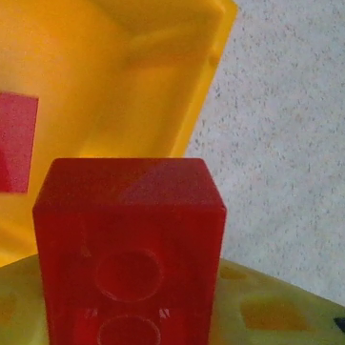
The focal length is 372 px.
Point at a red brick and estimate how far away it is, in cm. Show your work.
Pixel: (129, 235)
Edges: (40, 263), (218, 263)
Size in the image = 218 − 40 = 178 px
Real size ≈ 3.0 cm
Distance from the camera = focal length × real size / size in the image = 372 × 3.0 / 178 = 6.3 cm
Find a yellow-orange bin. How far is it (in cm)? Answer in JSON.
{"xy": [200, 25], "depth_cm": 19.7}
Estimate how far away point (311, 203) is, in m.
0.383
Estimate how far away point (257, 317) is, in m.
0.067
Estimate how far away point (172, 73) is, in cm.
20.1
